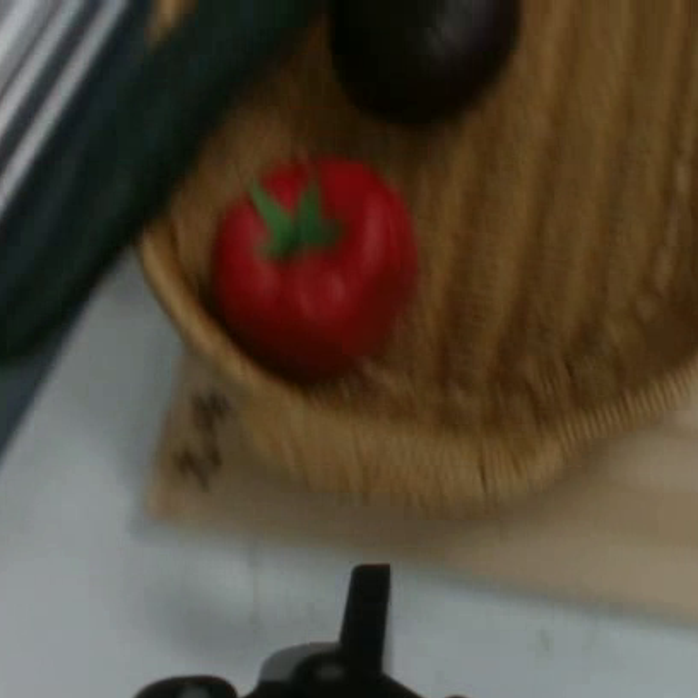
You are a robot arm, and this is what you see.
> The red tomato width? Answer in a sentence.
The estimated width of the red tomato is 3.3 inches.
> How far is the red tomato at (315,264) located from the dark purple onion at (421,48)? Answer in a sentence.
The distance of the red tomato from the dark purple onion is about 3.9 inches.
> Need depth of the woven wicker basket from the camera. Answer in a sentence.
The z-distance from the camera to the woven wicker basket is 16.9 inches.
